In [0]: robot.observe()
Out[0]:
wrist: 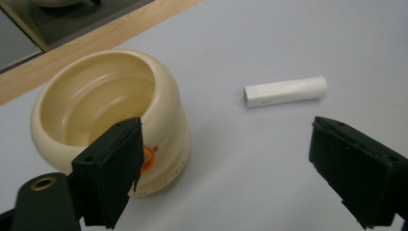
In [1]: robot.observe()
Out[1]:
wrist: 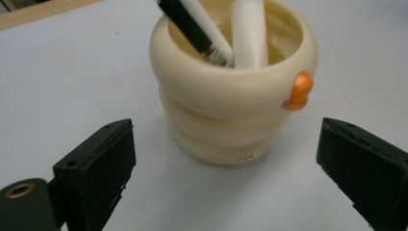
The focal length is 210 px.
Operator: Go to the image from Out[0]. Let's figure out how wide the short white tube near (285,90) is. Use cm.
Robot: Somewhere near 2.4 cm.
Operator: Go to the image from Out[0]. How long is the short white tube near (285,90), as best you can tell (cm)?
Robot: 9.2 cm or so.
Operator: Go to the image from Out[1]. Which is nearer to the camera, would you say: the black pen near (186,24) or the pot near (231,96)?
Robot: The pot is nearer the lens.
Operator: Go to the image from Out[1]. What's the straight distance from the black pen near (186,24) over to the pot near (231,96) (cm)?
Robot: Close to 5.5 cm.
